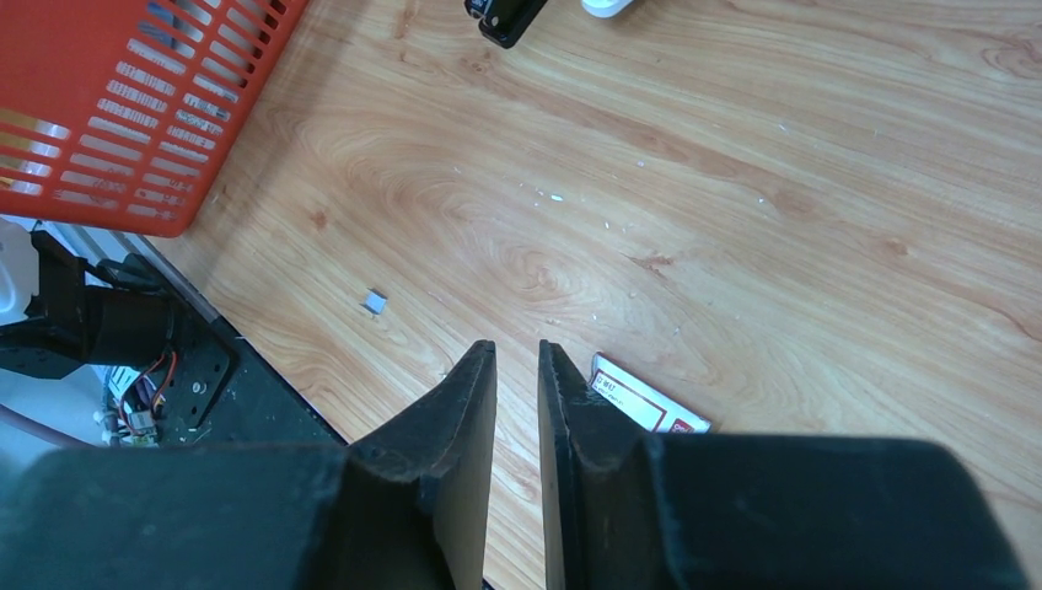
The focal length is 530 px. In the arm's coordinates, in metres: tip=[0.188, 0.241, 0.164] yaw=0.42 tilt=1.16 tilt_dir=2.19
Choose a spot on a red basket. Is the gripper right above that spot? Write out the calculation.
Red basket: pixel (135, 74)
Spot straight below the gripper: (624, 385)
Offset right in the image ≈ -0.324 m
Offset up in the image ≈ 0.231 m
Image right, in the arm's axes = (cos(yaw), sin(yaw)) = (cos(0.42), sin(0.42)) = (0.913, 0.408)
Image up, in the arm's axes = (-sin(yaw), cos(yaw)) = (-0.408, 0.913)
Move = offset right × image right + offset up × image up = -0.324 × (0.913, 0.408) + 0.231 × (-0.408, 0.913) = (-0.390, 0.079) m
Target = tip + move = (0.188, 0.241) + (-0.390, 0.079) = (-0.202, 0.320) m
Distance to move = √((-0.390)² + 0.079²) = 0.398 m
Lined up (within 0.02 m)? 0.398 ≥ 0.02, so no
